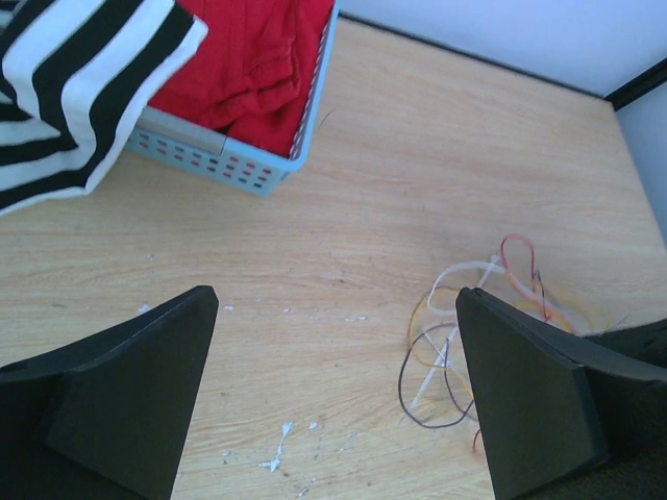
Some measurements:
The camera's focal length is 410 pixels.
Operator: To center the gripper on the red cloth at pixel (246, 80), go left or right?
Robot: Left.
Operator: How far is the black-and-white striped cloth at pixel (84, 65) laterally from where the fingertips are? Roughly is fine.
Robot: 17 centimetres left.
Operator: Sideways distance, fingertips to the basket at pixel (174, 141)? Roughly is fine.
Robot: 12 centimetres left.
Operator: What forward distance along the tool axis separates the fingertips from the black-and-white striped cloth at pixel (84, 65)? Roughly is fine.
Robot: 20 centimetres.
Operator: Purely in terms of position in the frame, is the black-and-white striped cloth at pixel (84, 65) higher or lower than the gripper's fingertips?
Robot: Higher.
